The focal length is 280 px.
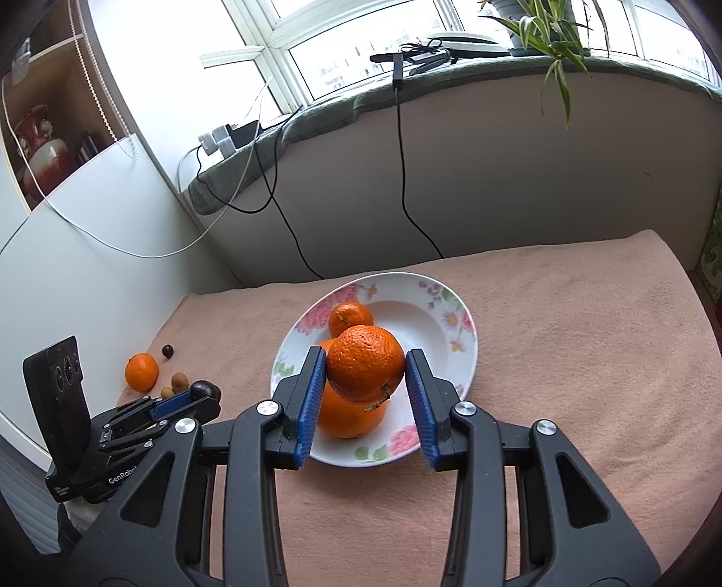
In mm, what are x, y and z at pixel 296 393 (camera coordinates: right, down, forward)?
(-22, 36, 86)

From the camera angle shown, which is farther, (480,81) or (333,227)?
(333,227)

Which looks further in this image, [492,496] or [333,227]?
[333,227]

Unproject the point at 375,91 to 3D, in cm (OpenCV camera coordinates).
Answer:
(1.6, -25.9, 30.6)

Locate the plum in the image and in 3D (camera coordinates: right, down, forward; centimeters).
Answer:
[205,389], at (-12.5, 8.3, 18.5)

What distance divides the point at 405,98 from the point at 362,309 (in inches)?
10.83

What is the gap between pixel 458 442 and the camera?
0.067 meters

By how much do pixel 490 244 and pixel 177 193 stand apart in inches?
25.99

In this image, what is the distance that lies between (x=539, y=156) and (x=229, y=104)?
0.910 meters

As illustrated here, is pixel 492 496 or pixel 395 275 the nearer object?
pixel 492 496

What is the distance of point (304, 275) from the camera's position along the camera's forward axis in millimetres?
579

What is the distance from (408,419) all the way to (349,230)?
1.151 feet

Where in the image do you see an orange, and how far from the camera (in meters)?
[141,371], 0.339 meters

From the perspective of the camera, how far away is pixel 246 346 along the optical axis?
13.05 inches

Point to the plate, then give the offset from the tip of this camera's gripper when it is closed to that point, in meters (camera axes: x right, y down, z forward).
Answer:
[445,316], offset (0.066, -0.011, 0.091)

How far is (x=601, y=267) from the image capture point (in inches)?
7.87

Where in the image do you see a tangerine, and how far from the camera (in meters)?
(366, 362), 0.108 meters

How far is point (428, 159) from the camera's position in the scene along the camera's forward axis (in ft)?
1.161

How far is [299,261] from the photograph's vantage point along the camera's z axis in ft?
1.815

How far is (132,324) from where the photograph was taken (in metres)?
0.407

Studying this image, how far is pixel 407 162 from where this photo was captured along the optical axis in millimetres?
364
